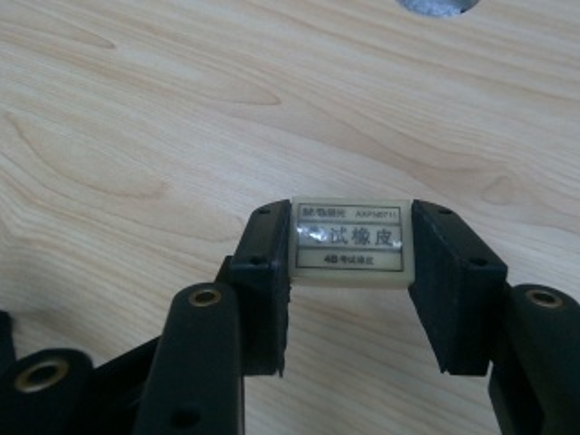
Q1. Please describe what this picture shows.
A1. A black two-jawed gripper holds a small, pale eraser with Chinese printing above a light wood-grain surface.

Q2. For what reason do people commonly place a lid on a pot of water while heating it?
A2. A lid traps heat, which helps the water boil sooner.

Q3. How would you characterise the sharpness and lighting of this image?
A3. Slightly soft, with rather dim lighting.

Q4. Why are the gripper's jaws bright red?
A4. The gripper's jaws are not red; they are black.

Q5. Estimate depth: the spot at <37, 180>. No need to be exact.
A5. 185 mm

